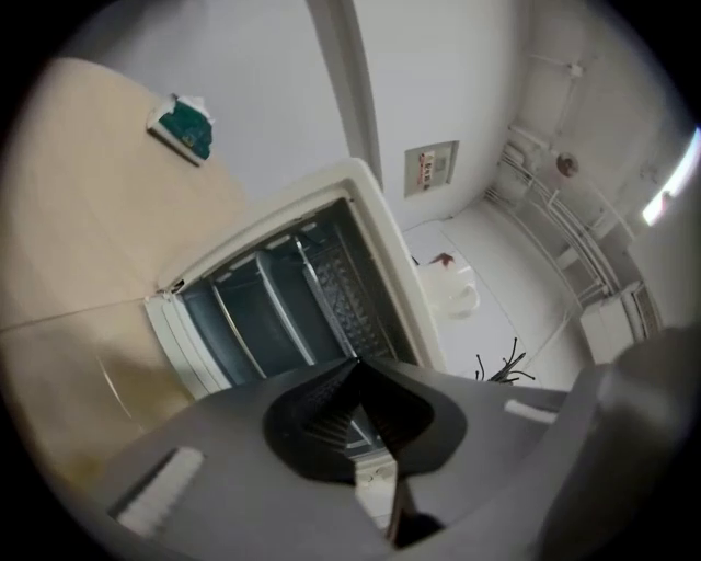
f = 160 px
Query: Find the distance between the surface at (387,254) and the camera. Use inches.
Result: Approximately 5.2 inches
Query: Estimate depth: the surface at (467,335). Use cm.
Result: Approximately 121.2 centimetres
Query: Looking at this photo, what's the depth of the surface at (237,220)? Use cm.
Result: Approximately 11.8 centimetres
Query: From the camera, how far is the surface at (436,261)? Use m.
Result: Approximately 0.206 metres
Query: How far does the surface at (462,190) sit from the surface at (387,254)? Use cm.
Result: Approximately 198.9 centimetres
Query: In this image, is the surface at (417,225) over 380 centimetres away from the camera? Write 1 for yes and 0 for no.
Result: 0
